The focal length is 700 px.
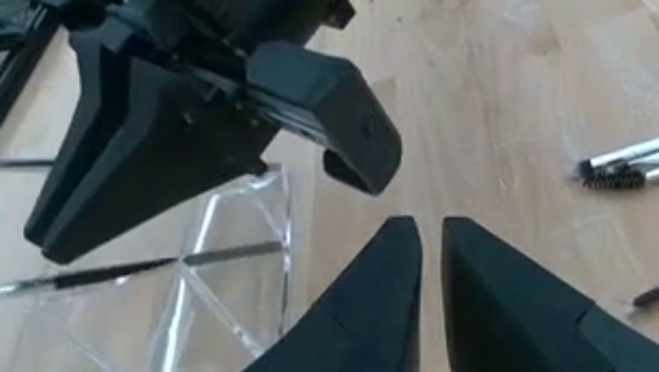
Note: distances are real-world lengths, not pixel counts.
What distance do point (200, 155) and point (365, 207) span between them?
0.11m

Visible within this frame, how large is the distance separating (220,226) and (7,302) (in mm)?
143

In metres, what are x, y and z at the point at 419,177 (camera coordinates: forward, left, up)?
(0.341, -0.045, 0.005)

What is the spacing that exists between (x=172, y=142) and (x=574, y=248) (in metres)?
0.16

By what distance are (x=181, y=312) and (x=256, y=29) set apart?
163 millimetres

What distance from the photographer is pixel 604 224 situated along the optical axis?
0.915 feet

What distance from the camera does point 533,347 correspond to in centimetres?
6.6

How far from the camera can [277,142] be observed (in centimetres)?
41.0

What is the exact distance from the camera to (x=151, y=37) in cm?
25.0

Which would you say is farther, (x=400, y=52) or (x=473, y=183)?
(x=400, y=52)

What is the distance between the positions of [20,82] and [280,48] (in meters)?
0.49

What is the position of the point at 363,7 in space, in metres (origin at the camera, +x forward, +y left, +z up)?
(0.469, -0.024, 0.123)

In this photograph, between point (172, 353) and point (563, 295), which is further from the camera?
point (172, 353)

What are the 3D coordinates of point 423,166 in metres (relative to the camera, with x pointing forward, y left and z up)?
(0.346, -0.047, 0.010)

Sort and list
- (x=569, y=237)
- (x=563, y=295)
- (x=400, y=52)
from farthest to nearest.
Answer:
(x=400, y=52)
(x=569, y=237)
(x=563, y=295)

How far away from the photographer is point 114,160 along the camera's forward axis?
0.806 ft

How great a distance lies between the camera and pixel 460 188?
326mm

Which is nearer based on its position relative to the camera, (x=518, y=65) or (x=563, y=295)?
(x=563, y=295)

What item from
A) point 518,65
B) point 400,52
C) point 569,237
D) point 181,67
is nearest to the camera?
point 181,67

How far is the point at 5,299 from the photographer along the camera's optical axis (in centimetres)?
42.6

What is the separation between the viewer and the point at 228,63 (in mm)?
239

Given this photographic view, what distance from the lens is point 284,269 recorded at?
341 millimetres

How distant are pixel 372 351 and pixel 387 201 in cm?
27.7
